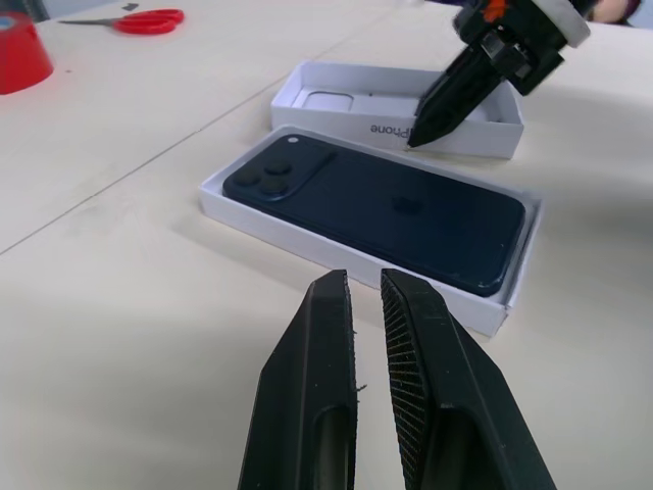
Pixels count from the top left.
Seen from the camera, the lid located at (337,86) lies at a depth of 0.357 m.
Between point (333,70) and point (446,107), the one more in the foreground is point (446,107).
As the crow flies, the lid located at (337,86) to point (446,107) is 0.134 m.
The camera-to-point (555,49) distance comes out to 0.209 m.
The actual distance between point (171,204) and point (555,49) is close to 0.234 m.
